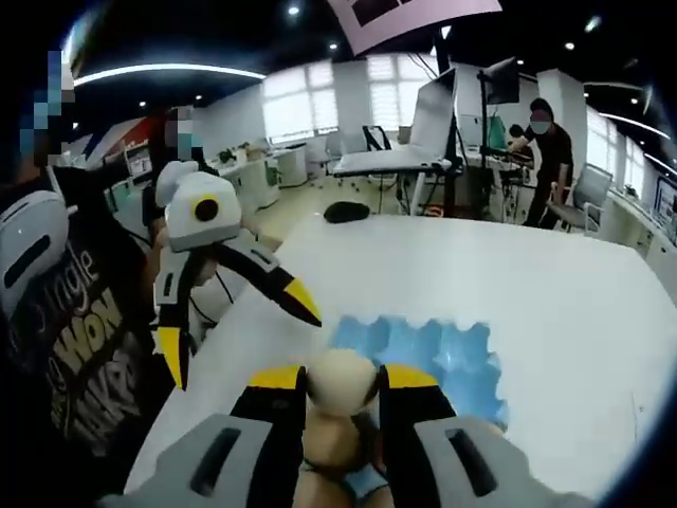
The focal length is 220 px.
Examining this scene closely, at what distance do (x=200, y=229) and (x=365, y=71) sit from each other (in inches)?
168.91

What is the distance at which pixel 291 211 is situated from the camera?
270.1cm

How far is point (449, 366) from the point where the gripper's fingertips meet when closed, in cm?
7.9

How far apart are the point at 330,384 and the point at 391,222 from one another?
0.407 metres

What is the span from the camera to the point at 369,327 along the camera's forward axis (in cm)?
21.0

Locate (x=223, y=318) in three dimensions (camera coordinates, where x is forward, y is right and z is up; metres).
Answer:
(0.270, -0.162, -0.078)

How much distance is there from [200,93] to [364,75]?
11.480 ft

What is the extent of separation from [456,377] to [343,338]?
106 mm

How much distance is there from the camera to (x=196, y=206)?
0.160 metres

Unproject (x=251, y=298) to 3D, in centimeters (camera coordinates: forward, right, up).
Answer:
(29.9, -13.0, -5.4)

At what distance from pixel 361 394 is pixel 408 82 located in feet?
14.134

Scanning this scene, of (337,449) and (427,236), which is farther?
(427,236)

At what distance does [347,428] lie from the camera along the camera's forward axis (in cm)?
10.6

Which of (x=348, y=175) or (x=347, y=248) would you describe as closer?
(x=347, y=248)

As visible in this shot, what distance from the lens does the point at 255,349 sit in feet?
0.732

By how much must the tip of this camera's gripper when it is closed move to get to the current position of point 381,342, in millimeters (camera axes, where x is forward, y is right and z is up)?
(60, 24, -17)

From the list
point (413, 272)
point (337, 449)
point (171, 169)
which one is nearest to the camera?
point (337, 449)

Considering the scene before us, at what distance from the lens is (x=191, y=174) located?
0.167 metres

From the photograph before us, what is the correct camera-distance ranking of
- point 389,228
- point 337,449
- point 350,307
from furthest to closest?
point 389,228 → point 350,307 → point 337,449

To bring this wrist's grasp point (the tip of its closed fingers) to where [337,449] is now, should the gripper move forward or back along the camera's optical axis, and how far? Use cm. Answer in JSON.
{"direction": "back", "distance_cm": 3.4}

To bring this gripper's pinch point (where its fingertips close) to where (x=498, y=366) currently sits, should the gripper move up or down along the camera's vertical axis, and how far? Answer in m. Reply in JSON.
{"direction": "down", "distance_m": 0.031}

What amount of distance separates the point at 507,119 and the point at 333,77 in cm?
315.3

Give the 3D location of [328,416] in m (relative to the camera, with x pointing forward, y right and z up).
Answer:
(0.111, -0.008, -0.093)

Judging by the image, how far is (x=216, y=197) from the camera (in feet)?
0.555

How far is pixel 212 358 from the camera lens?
21.3cm

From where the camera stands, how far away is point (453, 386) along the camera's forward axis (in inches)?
5.40
